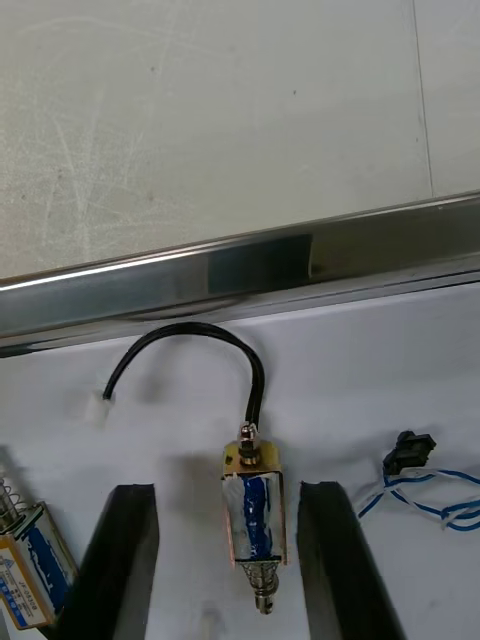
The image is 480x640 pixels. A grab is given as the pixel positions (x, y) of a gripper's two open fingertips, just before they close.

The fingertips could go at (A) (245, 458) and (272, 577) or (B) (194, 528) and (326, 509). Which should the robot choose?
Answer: B

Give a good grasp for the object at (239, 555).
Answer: [[192, 517], [323, 508]]

